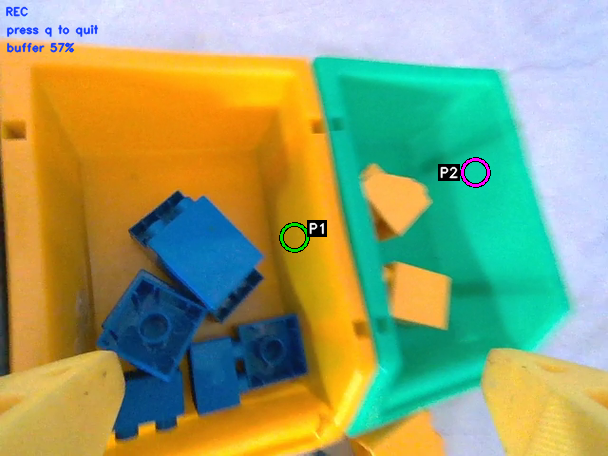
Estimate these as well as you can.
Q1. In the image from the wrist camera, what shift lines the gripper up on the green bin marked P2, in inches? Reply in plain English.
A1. 4.3 inches right and 0.1 inches up in the gripper's own frame.

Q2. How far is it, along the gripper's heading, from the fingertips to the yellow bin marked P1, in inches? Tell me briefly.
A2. 4.0 inches from the fingertips.

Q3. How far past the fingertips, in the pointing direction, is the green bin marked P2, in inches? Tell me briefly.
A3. 6.1 inches along the approach axis.

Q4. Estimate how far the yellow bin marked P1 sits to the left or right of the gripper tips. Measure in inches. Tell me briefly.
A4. About 0.1 inches left.

